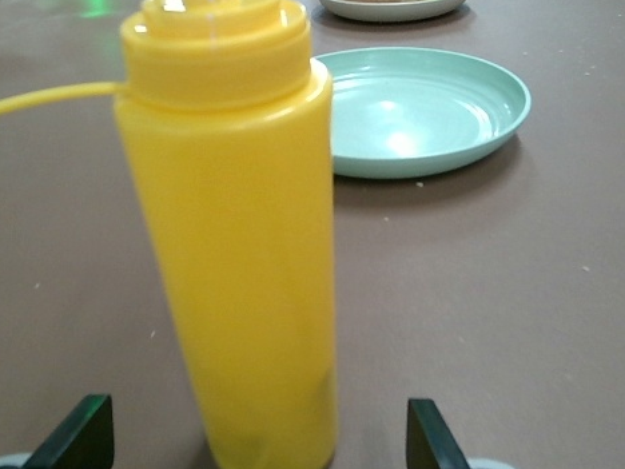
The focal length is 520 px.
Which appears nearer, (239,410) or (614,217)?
(239,410)

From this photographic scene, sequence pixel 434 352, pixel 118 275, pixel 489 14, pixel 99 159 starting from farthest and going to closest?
pixel 489 14, pixel 99 159, pixel 118 275, pixel 434 352

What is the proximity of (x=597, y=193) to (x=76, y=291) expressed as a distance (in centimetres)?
29.5

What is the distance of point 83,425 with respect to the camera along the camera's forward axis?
0.13 m

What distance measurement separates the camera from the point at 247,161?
99 millimetres

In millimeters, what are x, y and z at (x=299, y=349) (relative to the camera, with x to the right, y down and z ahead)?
(-3, 30, 138)

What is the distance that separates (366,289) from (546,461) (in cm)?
10.4

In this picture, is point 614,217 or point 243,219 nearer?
point 243,219

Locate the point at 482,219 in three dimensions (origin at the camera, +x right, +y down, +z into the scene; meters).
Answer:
(0.094, -0.008, 0.289)

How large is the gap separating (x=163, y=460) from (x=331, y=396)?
2.81 inches

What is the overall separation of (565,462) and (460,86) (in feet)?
1.01

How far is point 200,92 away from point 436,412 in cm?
10.1

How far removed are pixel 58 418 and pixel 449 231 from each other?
20.7cm

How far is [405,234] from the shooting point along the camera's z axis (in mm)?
283

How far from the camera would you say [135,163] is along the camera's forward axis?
0.11 meters

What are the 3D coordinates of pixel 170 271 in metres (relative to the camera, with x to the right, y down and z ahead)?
(-0.034, 0.009, 0.123)

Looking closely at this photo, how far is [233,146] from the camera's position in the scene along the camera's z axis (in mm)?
97

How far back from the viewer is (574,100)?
405mm

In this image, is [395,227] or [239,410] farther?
[395,227]

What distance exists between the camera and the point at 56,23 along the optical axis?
2.270 feet

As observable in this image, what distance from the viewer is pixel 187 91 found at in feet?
0.31

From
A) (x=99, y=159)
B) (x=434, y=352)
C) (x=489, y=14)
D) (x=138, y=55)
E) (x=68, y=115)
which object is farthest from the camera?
(x=489, y=14)

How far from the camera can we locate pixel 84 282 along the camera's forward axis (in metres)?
0.27
